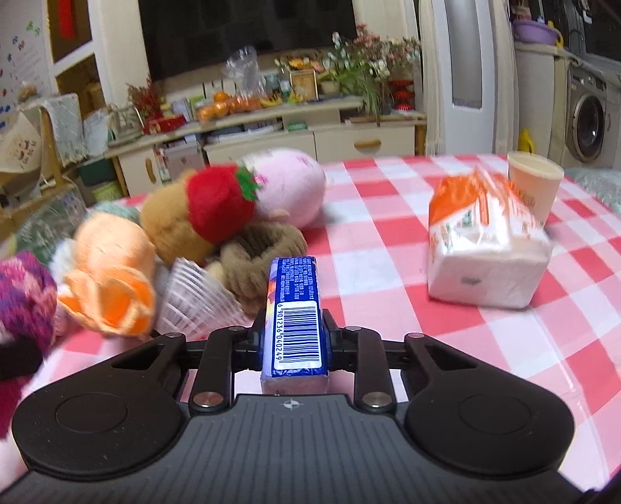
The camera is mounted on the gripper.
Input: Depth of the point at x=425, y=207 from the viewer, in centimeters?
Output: 31.5 cm.
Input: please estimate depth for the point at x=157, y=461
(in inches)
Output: 1.6 in.
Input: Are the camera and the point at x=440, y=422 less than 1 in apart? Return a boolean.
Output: False
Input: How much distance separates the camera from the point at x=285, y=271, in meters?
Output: 0.144 m.
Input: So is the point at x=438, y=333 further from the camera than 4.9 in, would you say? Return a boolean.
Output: True
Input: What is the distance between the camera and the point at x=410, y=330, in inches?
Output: 7.3 in.
